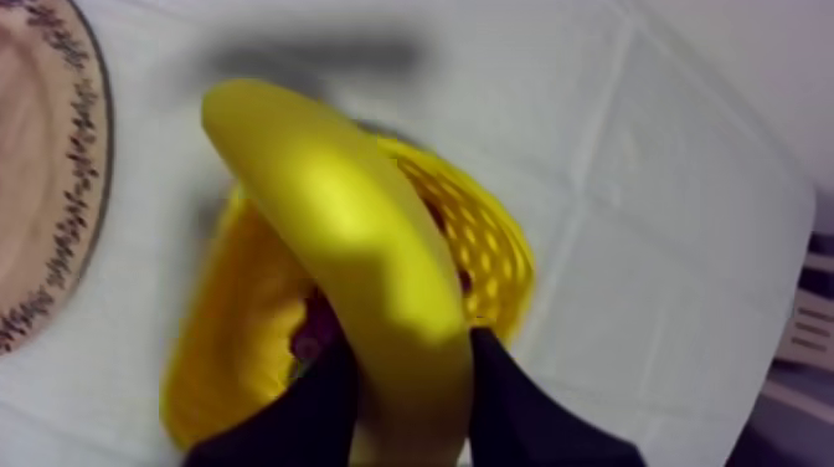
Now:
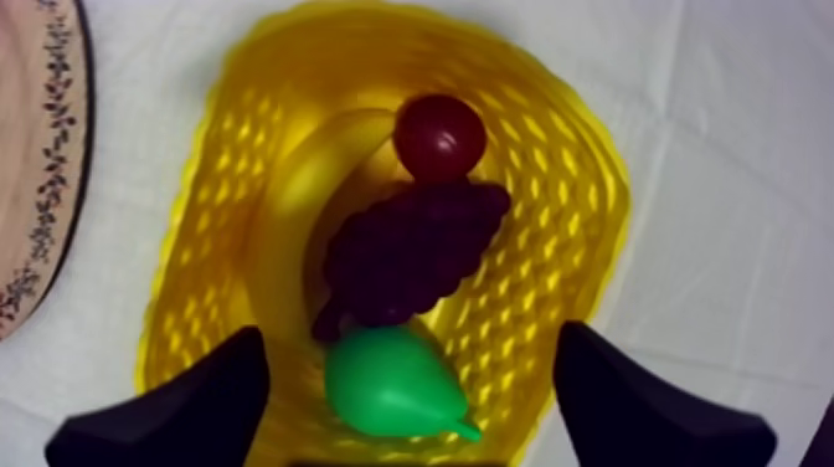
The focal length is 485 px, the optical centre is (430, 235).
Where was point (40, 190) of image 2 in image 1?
[59, 226]
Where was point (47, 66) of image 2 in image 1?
[73, 121]
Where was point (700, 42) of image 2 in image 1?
[620, 130]
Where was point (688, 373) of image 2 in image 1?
[594, 404]
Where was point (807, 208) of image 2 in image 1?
[712, 267]
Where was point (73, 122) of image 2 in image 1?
[95, 174]
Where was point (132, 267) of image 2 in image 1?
[137, 297]
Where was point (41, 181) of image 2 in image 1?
[61, 218]
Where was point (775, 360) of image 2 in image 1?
[678, 396]
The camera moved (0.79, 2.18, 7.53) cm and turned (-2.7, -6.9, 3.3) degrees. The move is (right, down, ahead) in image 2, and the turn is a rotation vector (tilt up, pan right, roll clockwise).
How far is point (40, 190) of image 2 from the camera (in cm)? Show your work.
Match in image 1: (59, 226)
Lens distortion: too large to triangulate
Estimated depth ≈ 21.7 cm
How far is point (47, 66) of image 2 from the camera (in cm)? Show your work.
Match in image 1: (73, 121)
Lens distortion: too large to triangulate
Estimated depth ≈ 20.5 cm
